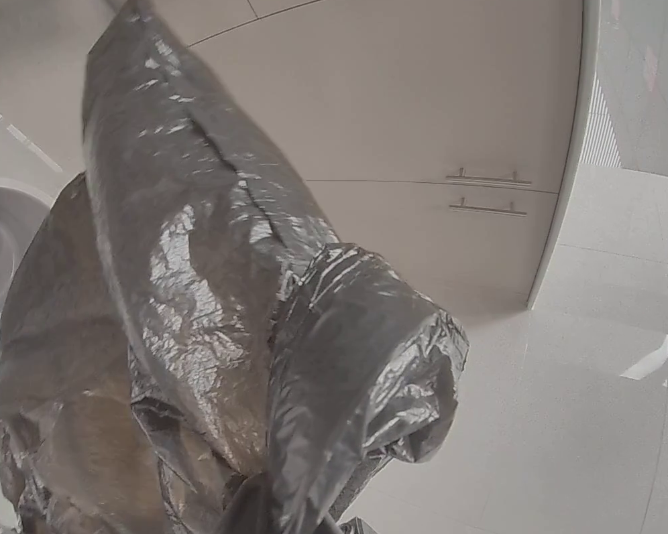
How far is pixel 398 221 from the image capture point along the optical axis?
2.704 ft

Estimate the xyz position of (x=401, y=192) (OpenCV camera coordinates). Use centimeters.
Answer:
(14.3, -15.6, 73.4)

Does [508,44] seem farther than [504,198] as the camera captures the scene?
No

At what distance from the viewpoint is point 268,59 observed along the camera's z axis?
54.0cm

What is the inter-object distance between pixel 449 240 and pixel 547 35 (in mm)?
502

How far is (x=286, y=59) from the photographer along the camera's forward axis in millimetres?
532

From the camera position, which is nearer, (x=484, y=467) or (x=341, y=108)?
(x=341, y=108)

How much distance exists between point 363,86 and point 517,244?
0.466 meters

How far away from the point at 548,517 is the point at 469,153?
80.2 cm

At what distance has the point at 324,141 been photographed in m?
0.676

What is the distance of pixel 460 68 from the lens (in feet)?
1.516

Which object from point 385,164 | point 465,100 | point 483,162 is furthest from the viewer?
point 385,164

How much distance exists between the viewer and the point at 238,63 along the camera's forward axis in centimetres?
56.1

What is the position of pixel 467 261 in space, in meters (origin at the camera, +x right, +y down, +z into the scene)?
(0.333, -0.016, 0.855)

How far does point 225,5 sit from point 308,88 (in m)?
0.195

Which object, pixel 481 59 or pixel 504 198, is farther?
pixel 504 198

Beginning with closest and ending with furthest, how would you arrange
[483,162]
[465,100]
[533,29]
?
[533,29] < [465,100] < [483,162]

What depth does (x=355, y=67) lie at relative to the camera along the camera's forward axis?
1.684ft

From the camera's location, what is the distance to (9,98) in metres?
0.398

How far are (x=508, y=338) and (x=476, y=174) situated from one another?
0.475 metres

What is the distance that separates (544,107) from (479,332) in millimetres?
608

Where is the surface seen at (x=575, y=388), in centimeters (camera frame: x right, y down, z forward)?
(61.0, 28.2, 76.0)

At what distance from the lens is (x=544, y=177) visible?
0.565m
